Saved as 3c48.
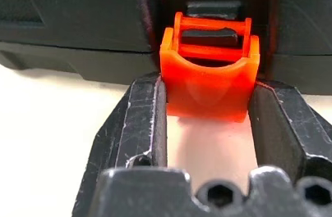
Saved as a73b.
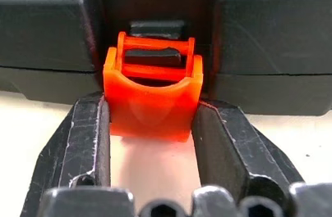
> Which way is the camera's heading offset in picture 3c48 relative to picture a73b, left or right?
left
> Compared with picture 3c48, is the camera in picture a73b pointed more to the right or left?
right
